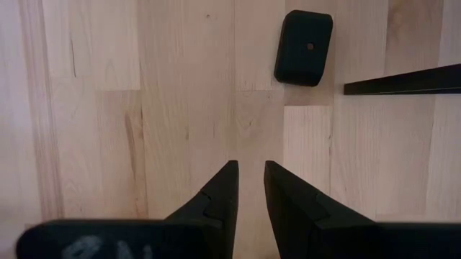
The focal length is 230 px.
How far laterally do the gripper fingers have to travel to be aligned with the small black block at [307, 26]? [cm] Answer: The lateral move that lines the hand up with the small black block at [307, 26] is 5.7 centimeters right.
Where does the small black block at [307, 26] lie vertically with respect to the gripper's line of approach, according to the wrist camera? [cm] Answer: The up/down move of the end effector in its own frame that lines it up with the small black block at [307, 26] is 7.0 centimeters up.
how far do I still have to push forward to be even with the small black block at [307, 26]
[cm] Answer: For the fingertips to be even with the small black block at [307, 26], the arm must advance 12.0 centimeters.
